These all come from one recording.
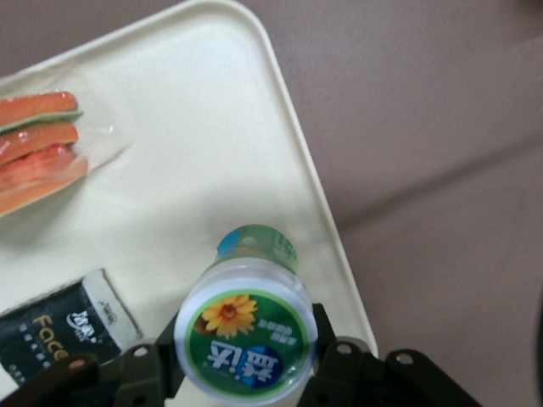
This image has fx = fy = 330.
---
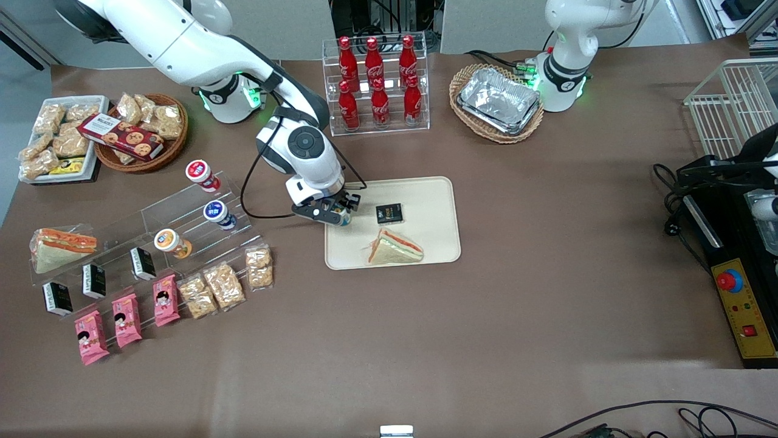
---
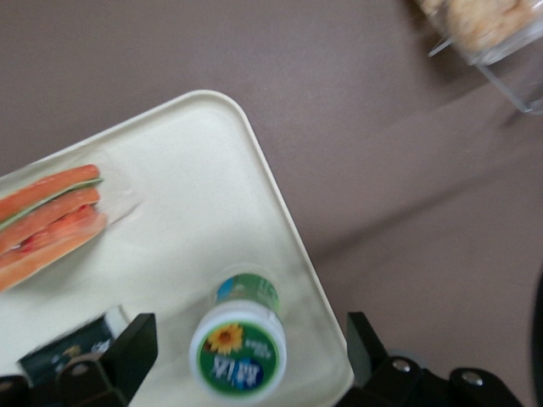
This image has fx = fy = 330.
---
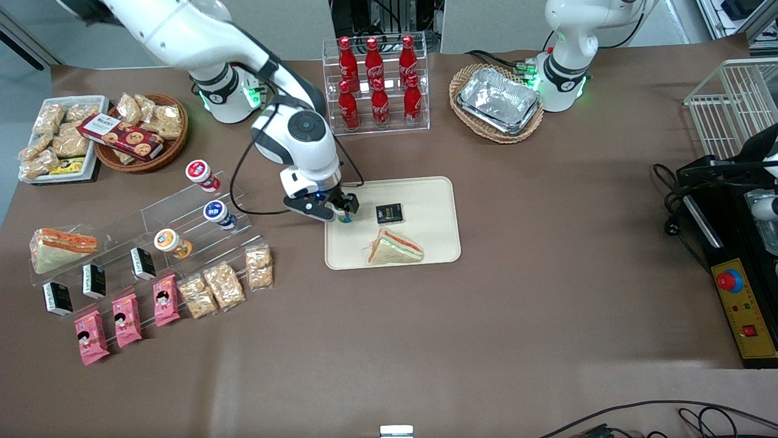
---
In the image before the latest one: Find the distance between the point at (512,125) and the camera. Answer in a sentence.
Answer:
The camera is 10.1 inches from the point at (512,125).
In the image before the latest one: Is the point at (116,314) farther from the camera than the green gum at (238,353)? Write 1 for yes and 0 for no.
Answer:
1
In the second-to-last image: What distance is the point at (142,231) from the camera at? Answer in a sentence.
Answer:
I'd estimate 10.1 inches.
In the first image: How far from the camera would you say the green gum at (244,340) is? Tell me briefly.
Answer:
4.7 inches.
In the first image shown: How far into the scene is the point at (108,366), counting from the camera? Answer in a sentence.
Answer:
The camera is 4.2 inches from the point at (108,366).
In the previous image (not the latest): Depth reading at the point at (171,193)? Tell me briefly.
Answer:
Maybe 10.0 inches.
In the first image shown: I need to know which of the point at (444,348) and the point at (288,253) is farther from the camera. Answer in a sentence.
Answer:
The point at (444,348) is further away.
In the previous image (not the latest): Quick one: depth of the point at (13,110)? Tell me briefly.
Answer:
9.8 inches.
